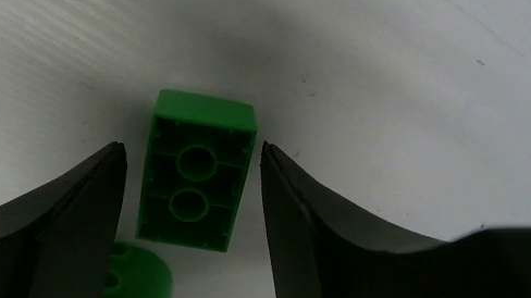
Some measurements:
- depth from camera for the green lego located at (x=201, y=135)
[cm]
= 13.5
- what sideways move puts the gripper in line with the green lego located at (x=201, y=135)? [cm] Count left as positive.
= -0.4
